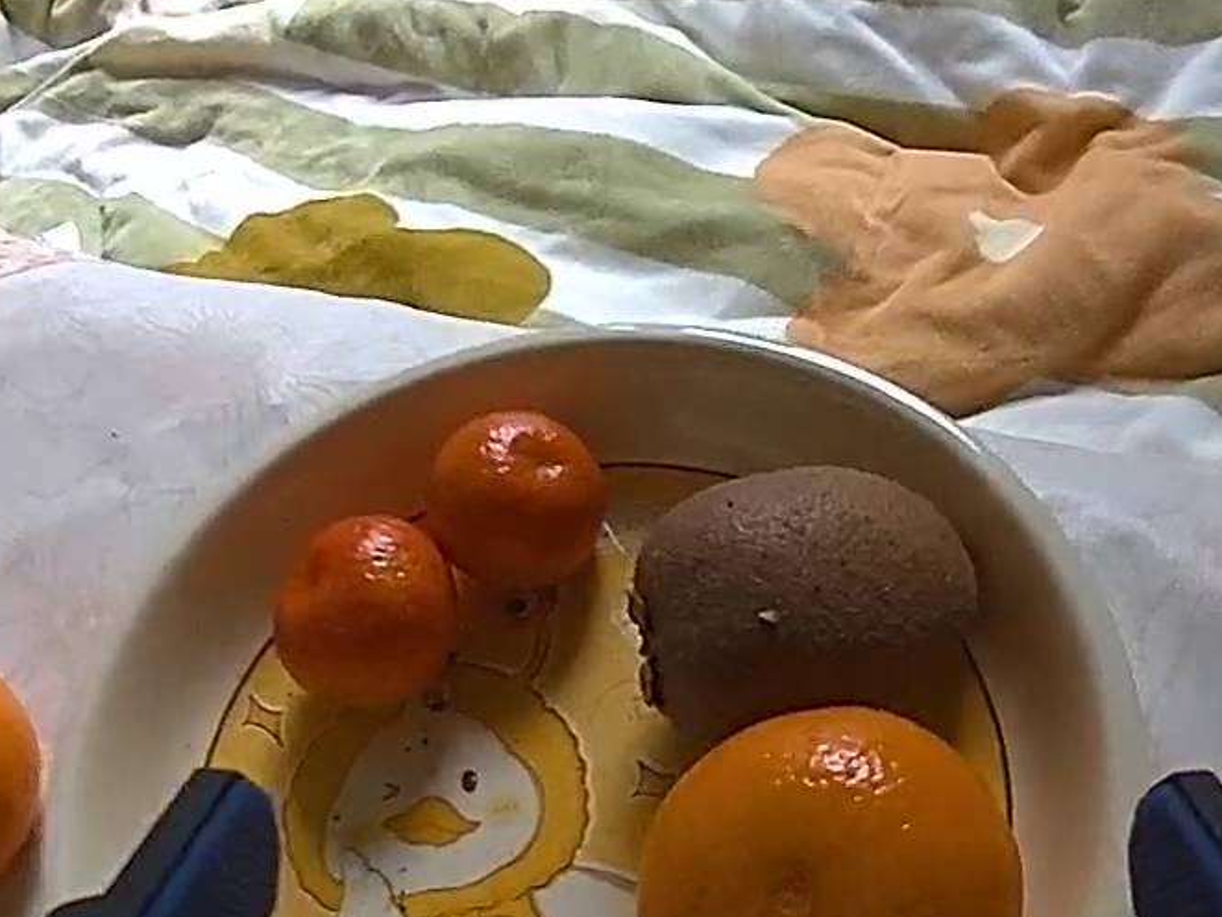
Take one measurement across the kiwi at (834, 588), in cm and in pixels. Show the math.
Physical span: about 5.9 cm
Endpoints: (639, 628), (971, 561)
Span in the image = sqrt((971 - 639)^2 + (628 - 561)^2) = 339 px
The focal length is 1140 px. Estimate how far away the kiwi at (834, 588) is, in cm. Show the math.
Depth = focal length * physical span / span in the image = 1140 * 5.9 / 339 = 19.8 cm
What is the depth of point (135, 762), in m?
0.204
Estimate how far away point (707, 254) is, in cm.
57.7
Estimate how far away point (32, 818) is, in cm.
21.2
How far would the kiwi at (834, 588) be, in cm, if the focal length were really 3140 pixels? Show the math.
Depth = focal length * physical span / span in the image = 3140 * 5.9 / 339 = 54.6 cm
